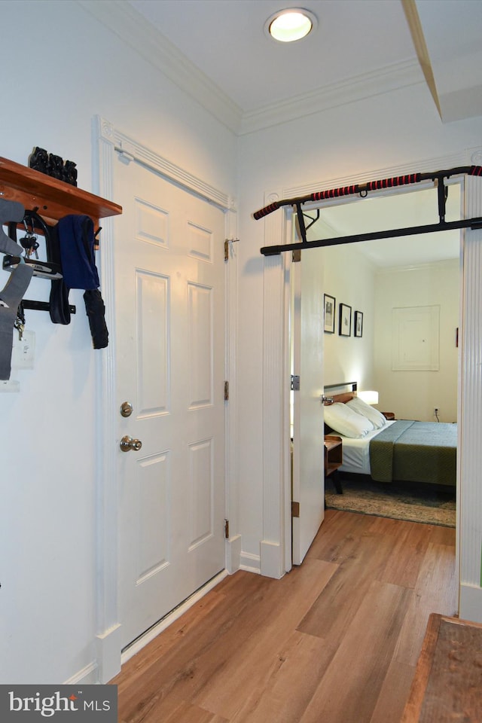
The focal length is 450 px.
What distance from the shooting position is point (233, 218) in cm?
262

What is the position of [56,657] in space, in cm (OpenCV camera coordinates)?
(-64, 102, 154)

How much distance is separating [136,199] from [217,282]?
0.70 meters

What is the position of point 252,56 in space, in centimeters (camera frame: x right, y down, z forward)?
(5, -143, 209)

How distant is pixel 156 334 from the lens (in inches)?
80.1

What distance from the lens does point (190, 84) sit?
221 cm

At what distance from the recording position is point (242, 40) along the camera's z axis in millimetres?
1983

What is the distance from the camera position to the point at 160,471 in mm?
2068

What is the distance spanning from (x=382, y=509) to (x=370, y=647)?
5.96ft

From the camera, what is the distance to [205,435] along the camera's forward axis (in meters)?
2.39

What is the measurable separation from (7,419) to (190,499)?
3.68 ft

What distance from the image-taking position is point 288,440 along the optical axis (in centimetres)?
259

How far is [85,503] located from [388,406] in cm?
601

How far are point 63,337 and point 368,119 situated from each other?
1.90m

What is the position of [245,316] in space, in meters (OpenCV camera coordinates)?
(0.03, -0.26, 2.63)

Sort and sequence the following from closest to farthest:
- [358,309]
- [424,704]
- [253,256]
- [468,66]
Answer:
[424,704], [468,66], [253,256], [358,309]

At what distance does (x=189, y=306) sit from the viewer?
2.27 meters

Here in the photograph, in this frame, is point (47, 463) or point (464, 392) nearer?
point (47, 463)

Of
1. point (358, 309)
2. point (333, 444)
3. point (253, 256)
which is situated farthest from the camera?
point (358, 309)

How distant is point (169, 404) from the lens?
2131mm

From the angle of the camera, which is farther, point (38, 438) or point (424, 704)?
point (38, 438)

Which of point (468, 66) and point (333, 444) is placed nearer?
point (468, 66)

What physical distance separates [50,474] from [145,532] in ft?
2.01
